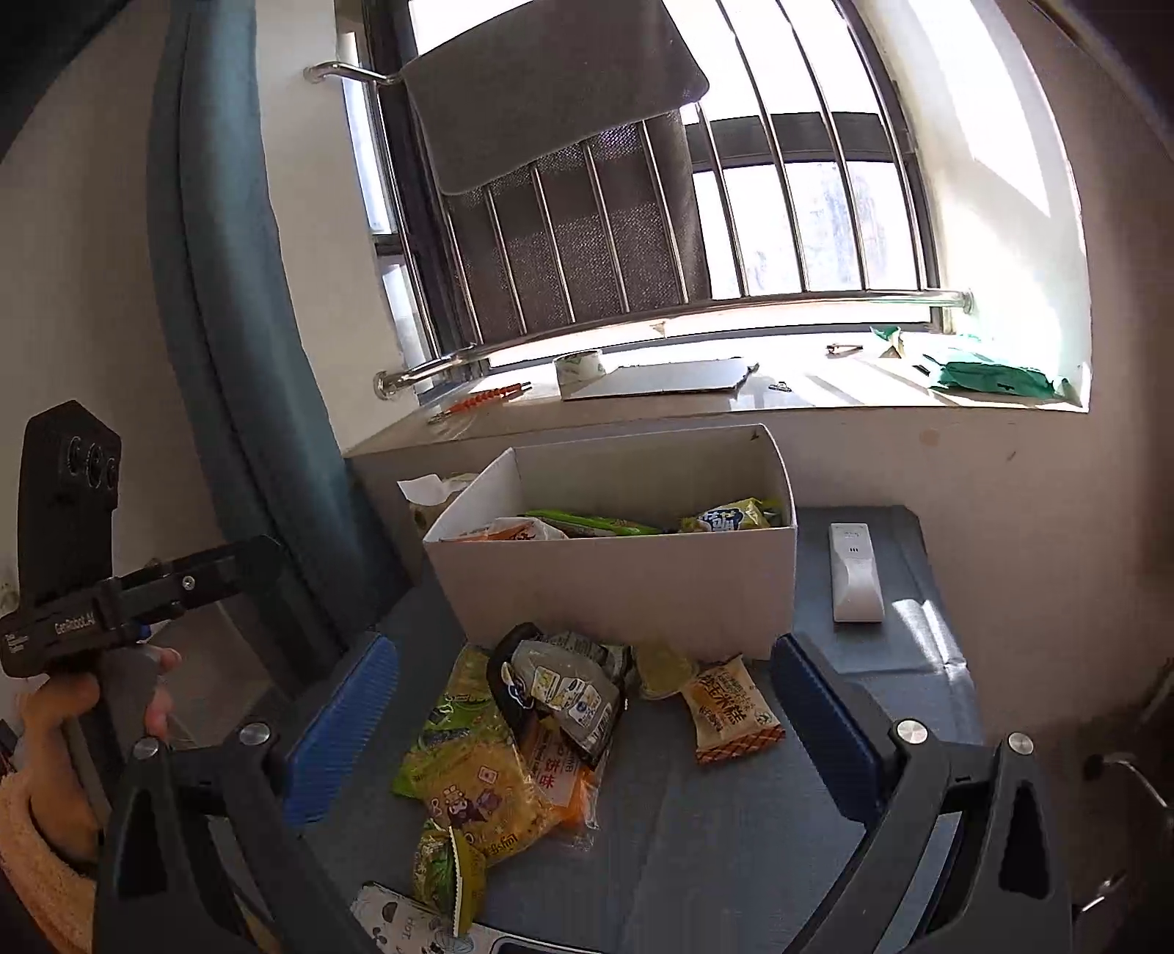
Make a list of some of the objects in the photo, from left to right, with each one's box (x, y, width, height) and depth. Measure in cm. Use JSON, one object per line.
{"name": "yellow snack bag", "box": [393, 647, 168, 217], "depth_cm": 24.5}
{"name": "white cardboard box", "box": [424, 425, 373, 235], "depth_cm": 29.6}
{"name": "orange snack packet", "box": [450, 517, 118, 25], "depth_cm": 34.3}
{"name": "black snack bag", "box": [486, 623, 146, 146], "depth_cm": 27.8}
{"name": "orange snack packet", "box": [521, 718, 81, 114], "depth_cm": 24.5}
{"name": "green snack packet", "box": [680, 498, 92, 35], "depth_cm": 33.4}
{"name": "green snack packet", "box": [759, 500, 30, 28], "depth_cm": 34.4}

